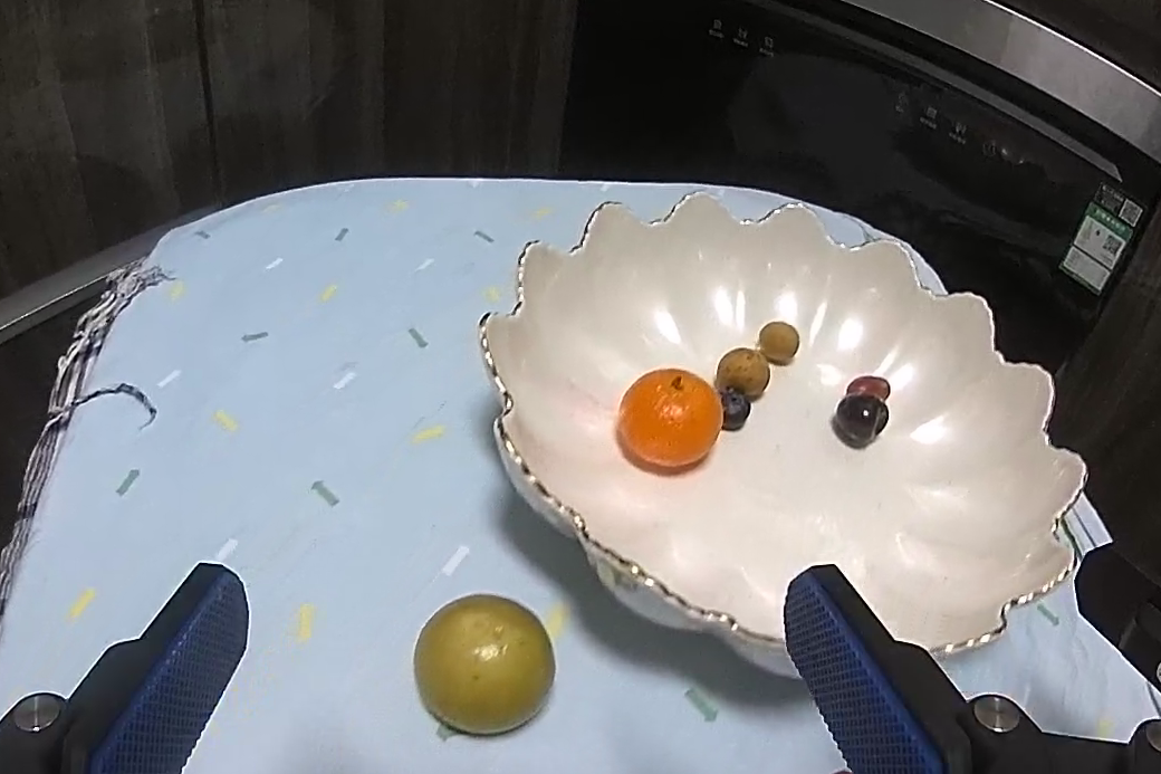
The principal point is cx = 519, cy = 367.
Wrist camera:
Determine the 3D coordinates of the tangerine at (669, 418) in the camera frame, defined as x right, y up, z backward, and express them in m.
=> (0.068, -0.017, -0.294)
